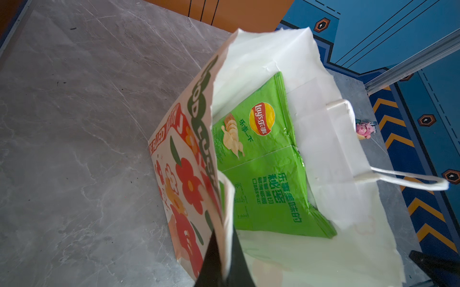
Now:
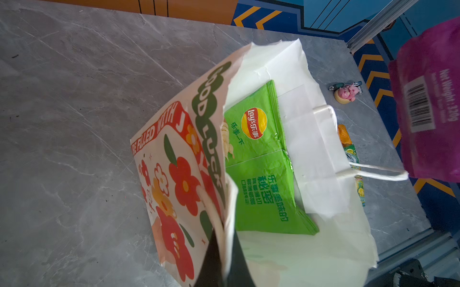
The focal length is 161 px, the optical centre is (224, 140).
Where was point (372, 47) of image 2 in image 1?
[388, 93]
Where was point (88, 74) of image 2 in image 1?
[134, 59]
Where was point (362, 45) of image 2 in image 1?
[379, 89]
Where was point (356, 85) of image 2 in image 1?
[372, 124]
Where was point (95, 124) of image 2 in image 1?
[133, 107]
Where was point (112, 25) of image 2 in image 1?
[162, 21]
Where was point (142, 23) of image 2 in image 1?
[189, 26]
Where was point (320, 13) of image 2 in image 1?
[346, 52]
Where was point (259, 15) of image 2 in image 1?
hidden
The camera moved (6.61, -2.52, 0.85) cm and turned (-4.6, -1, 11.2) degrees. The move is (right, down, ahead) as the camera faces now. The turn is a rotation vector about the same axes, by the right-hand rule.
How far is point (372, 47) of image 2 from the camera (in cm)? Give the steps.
Same point in image 1: (388, 93)
Lens distortion: small, but non-square pixels can throw off triangulation
Depth by eye ≈ 67.9 cm
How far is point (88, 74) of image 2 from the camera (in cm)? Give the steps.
Same point in image 1: (134, 59)
Lens distortion: small, but non-square pixels can throw off triangulation
Depth by eye ≈ 35.6 cm
